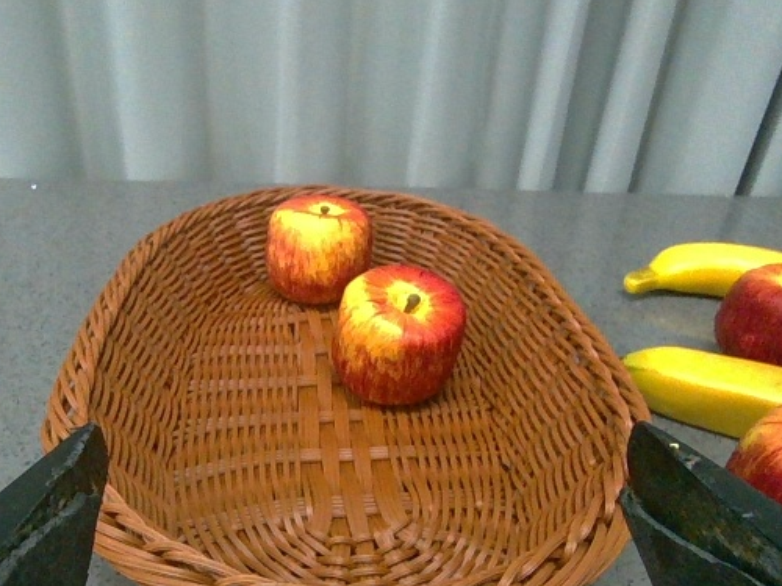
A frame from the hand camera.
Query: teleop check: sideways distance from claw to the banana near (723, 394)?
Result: 21.2 centimetres to the right to line up with the banana near (723, 394).
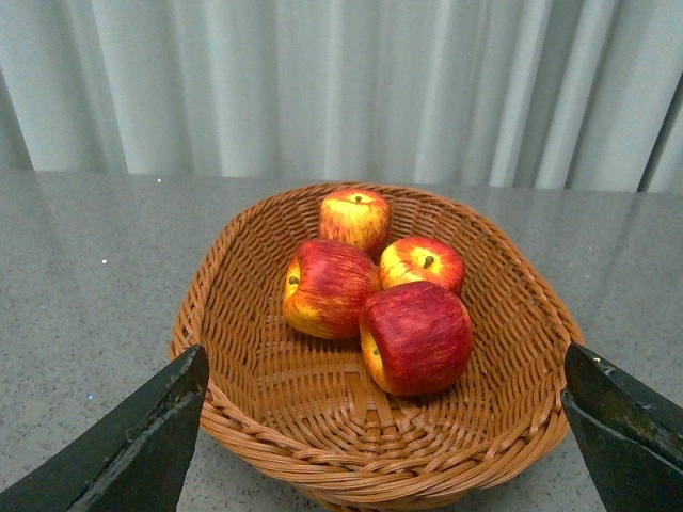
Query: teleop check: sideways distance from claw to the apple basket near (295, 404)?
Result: 3.7 centimetres to the left to line up with the apple basket near (295, 404).
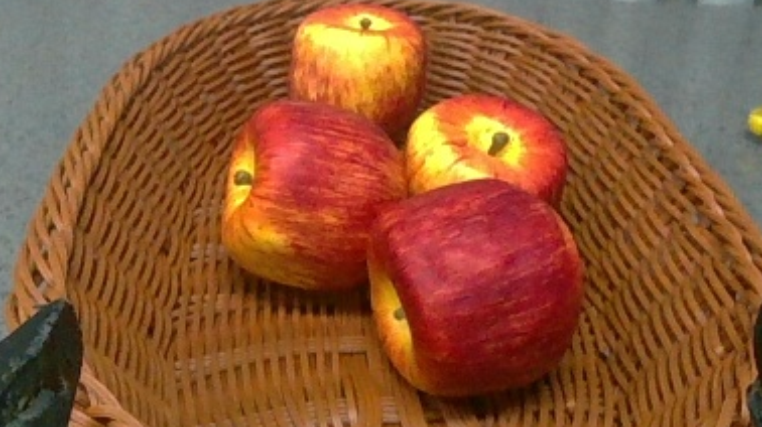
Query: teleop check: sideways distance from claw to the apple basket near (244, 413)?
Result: 3.7 centimetres to the left to line up with the apple basket near (244, 413).
